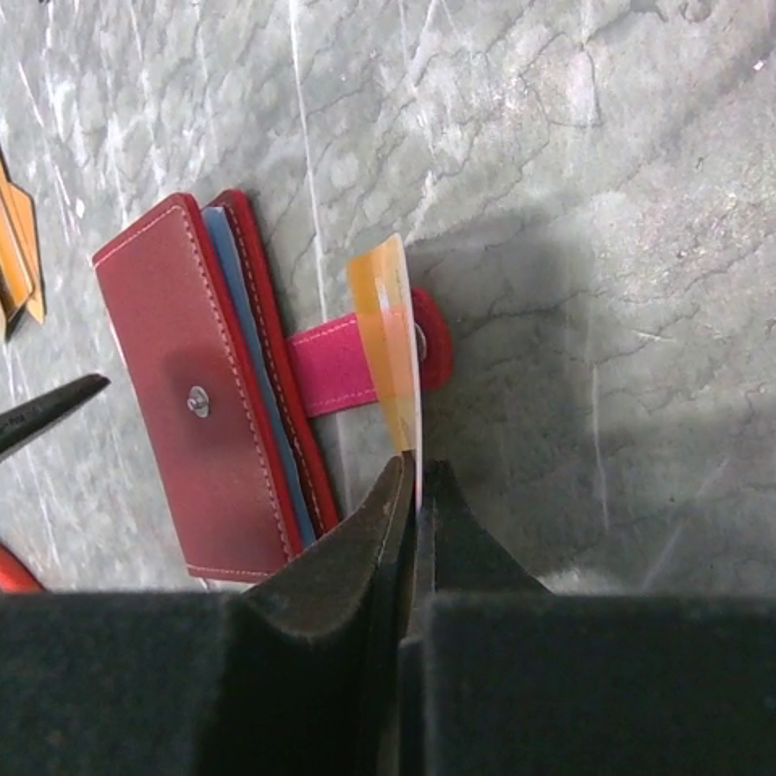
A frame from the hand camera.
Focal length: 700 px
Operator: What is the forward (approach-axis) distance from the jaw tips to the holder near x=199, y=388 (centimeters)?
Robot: Around 3.6 cm forward.
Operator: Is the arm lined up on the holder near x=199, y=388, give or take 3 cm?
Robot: no
